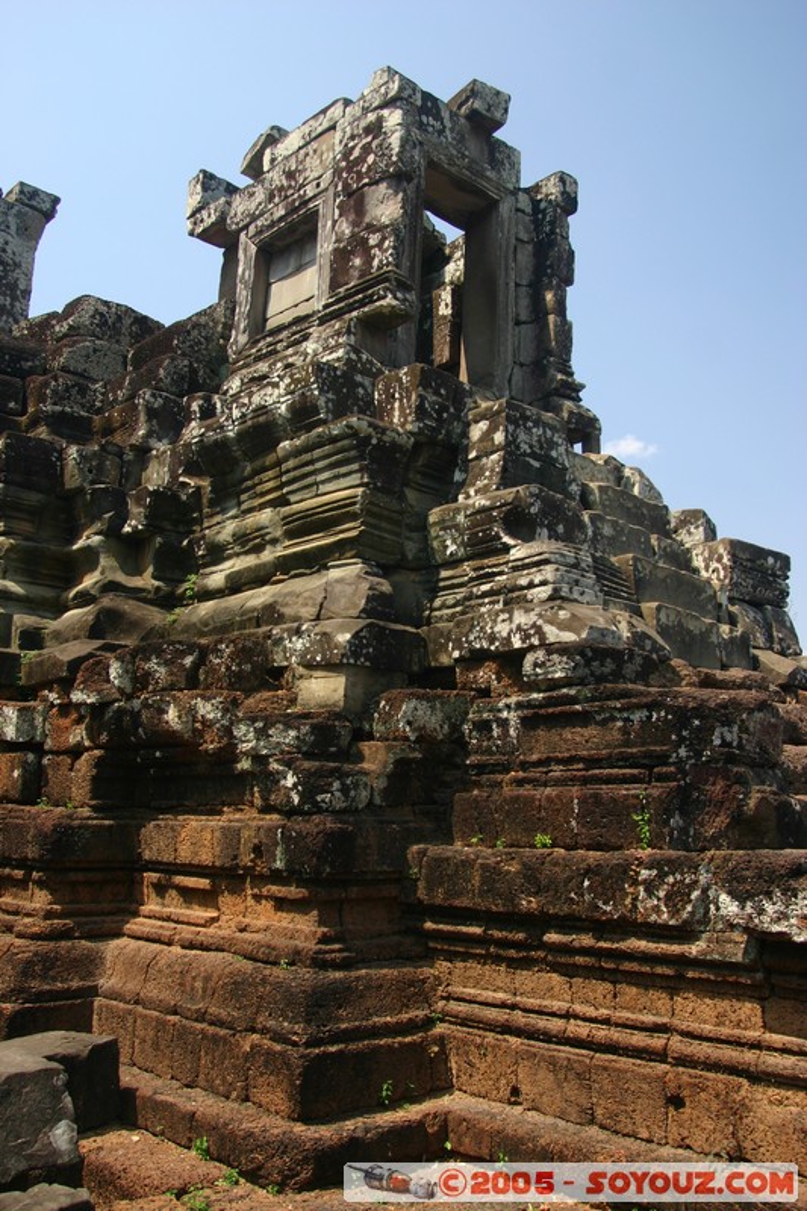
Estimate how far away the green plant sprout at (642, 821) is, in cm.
503.9
